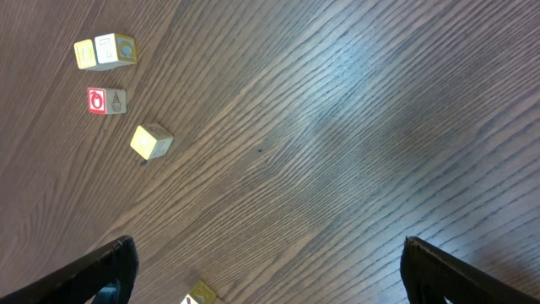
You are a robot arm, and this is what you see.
How much reach is still needed along the approach axis to get level with the pale block near (115,45), in centimetres? A rough figure will do. Just the number. -> 25
In gripper terms, how much left/right and up/down until the tool tip points at the pale block near (115,45), in centimetres? A rough figure will do. -> left 17 and up 5
